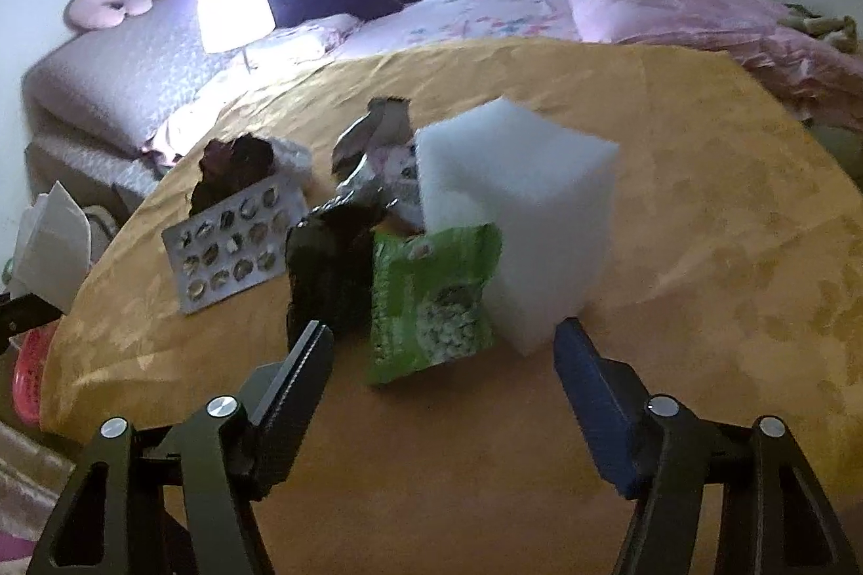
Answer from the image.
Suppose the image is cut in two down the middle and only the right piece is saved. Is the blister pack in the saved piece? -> no
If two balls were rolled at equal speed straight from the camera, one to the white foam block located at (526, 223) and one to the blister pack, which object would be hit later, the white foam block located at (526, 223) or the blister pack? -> the blister pack
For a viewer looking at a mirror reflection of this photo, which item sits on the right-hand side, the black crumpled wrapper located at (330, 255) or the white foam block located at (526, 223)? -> the black crumpled wrapper
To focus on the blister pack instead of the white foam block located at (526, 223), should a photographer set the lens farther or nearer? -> farther
